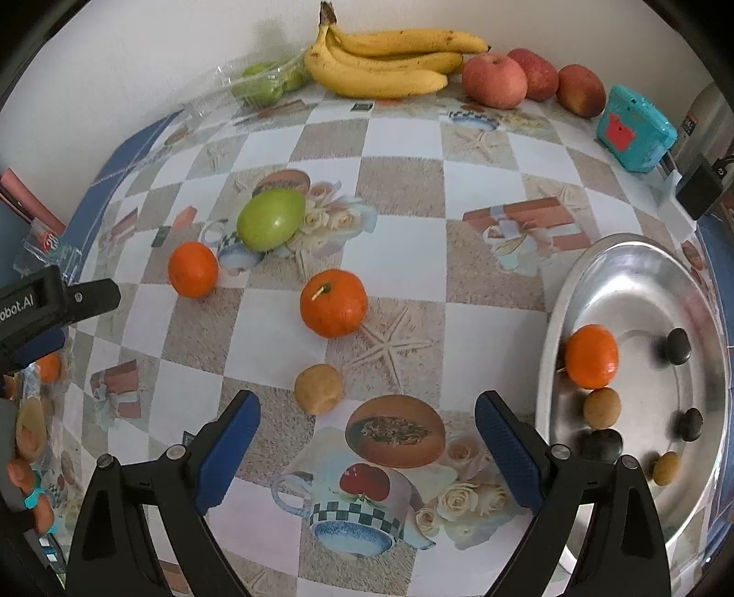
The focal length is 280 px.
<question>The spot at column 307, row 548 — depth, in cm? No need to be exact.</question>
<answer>Looks like 12 cm.</answer>
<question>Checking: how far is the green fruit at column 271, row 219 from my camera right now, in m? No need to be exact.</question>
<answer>Maybe 0.16 m.</answer>
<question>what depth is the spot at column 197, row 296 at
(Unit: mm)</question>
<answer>172 mm from the camera.</answer>
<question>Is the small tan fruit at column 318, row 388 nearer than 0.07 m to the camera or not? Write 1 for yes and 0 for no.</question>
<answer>0</answer>
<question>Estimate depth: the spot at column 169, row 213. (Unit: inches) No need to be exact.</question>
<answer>Around 9 in.</answer>
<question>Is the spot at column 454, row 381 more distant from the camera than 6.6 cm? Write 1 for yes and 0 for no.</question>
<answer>1</answer>
